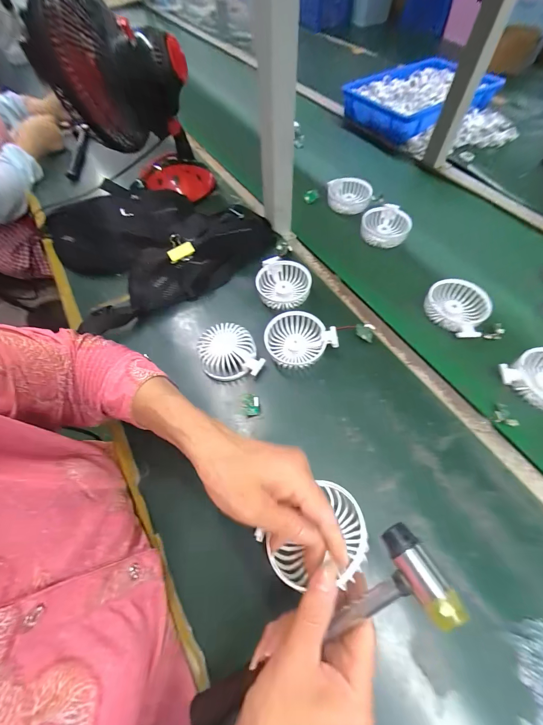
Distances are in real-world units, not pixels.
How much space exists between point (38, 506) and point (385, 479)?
1.140 ft

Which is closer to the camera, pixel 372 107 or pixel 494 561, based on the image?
pixel 494 561

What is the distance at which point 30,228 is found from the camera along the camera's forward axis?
740 mm

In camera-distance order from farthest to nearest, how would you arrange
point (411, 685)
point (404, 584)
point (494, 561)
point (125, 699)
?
point (494, 561) > point (411, 685) > point (125, 699) > point (404, 584)

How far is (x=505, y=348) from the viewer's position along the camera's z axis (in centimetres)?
43.3

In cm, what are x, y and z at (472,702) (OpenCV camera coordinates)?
(18.5, 31.3, 26.4)

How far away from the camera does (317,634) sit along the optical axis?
19.4 centimetres

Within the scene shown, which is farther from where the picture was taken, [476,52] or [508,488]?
[476,52]

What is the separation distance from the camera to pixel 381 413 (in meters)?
0.392

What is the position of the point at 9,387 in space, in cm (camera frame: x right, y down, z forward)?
(-22.2, 2.1, 24.3)

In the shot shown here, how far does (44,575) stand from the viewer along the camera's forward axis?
0.206 meters

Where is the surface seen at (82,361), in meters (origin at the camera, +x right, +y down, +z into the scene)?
(-0.196, -0.001, 0.298)

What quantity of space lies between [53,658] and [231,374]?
30.8cm

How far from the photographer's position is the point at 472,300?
46.1 cm

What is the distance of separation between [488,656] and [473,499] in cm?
13.8

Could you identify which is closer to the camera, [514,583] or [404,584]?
[404,584]

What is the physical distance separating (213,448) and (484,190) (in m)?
0.784

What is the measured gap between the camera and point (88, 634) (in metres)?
0.216

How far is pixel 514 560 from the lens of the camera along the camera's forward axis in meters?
0.308

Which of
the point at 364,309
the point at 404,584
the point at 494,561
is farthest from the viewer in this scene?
the point at 364,309

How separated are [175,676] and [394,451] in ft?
1.153

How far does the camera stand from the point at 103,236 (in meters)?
0.538

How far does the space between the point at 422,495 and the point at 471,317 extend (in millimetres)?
291
